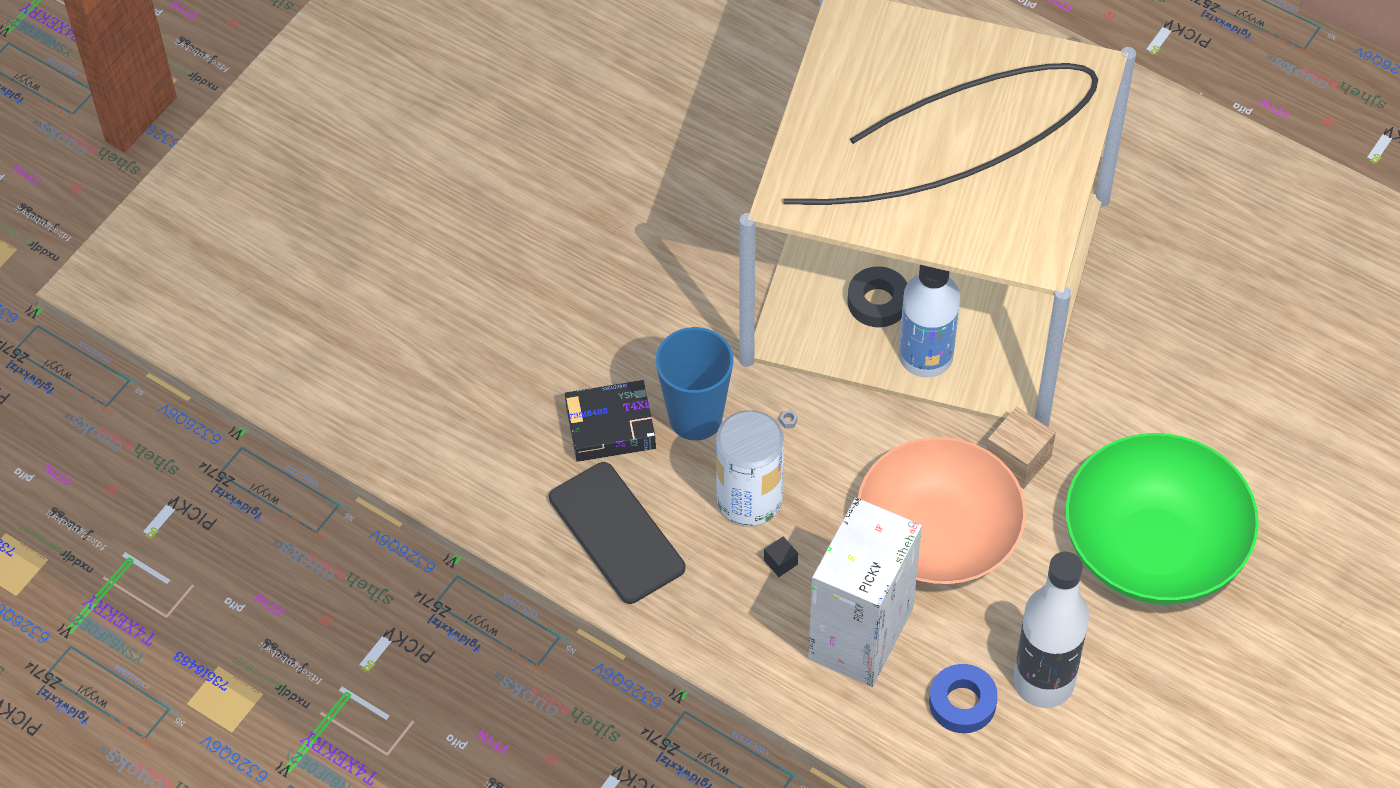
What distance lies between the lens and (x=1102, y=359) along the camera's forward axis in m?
3.125

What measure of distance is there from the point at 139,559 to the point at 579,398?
1045 mm

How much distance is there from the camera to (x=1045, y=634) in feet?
9.173

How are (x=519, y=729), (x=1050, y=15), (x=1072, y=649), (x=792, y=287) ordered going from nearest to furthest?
(x=1072, y=649) → (x=792, y=287) → (x=519, y=729) → (x=1050, y=15)

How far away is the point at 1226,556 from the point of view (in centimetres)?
298.0

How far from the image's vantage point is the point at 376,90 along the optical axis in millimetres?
3320

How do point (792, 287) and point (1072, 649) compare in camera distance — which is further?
point (792, 287)

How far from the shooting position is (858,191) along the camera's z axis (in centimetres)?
293.0

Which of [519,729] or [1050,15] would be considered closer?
[519,729]

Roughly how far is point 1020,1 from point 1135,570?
157.4 cm

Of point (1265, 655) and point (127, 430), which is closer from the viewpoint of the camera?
point (1265, 655)

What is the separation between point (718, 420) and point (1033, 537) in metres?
0.338

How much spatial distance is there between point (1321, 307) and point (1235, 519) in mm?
295

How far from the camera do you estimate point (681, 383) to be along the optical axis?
3.079 m

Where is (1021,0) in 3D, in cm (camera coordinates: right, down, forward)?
(46.6, -57.1, 437.7)

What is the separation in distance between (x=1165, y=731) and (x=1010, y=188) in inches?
21.44

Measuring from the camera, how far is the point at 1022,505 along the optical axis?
298.7cm

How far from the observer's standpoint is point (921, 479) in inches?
119.68

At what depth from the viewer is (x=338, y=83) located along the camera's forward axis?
3325mm

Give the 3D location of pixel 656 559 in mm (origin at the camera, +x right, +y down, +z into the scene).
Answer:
(-43, 164, 2997)

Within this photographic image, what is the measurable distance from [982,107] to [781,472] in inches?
16.21

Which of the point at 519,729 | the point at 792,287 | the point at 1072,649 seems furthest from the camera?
the point at 519,729

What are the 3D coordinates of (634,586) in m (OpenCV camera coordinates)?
(-0.065, 0.190, 2.981)
